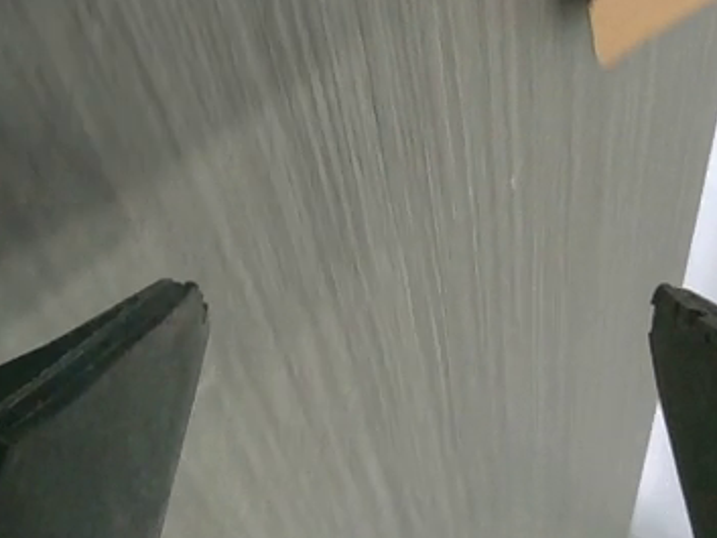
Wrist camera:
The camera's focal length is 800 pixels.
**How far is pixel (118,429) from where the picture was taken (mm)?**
Approximately 115 mm.

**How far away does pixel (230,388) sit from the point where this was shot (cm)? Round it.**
It's 22 cm away.

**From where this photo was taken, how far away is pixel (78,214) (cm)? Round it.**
That's 16 cm.

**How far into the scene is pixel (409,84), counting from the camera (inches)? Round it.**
Somewhere near 9 in.

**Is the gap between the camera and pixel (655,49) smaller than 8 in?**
No.

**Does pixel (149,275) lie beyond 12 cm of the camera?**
Yes.

